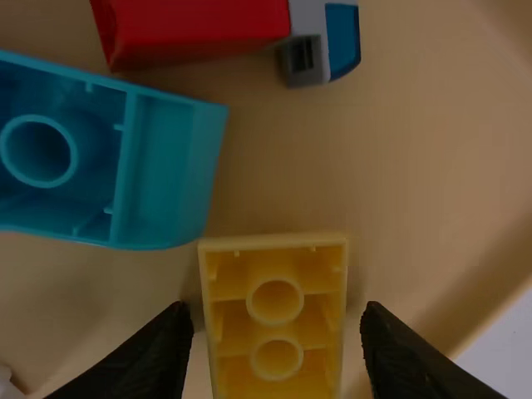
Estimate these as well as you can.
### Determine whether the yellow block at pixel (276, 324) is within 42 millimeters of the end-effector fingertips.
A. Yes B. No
A

